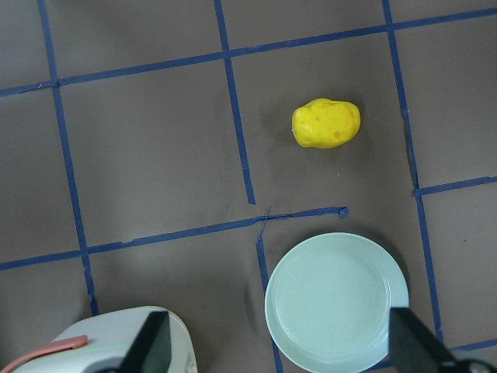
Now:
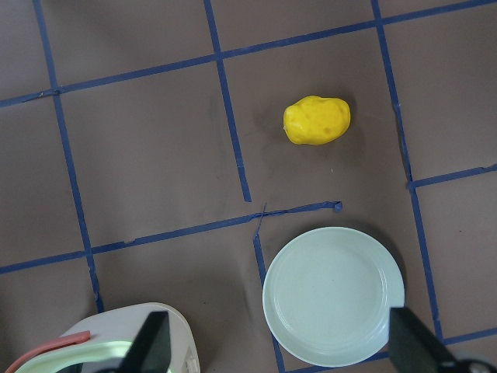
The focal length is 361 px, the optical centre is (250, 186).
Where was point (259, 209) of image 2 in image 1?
[263, 212]
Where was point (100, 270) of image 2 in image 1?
[96, 271]
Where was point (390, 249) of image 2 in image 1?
[395, 256]
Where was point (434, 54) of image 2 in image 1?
[444, 62]
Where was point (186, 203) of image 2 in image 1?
[188, 204]
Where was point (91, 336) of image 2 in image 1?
[88, 341]
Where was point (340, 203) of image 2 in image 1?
[346, 209]
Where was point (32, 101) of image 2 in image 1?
[30, 92]
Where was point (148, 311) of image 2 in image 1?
[148, 312]
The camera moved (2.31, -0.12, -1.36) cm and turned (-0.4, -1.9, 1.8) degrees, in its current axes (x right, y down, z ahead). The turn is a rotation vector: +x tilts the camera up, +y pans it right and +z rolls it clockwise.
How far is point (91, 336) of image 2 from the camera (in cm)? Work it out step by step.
In image 1: (88, 341)
Lens distortion: small
Without the rotation = (88, 341) rotated by (0.4, 1.9, -1.8) degrees = (107, 341)
Disparity in x = 107 - 91 = 16 px
Pixels from centre = 107 - 250 = -143 px
Depth = (focal length * move right - pixels from centre * move ahead) / disparity = (361 * 2.31 - (-143) * (-1.36)) / 16 = (833.91 - 194.48) / 16 = 639.43 / 16 = 40.0 cm
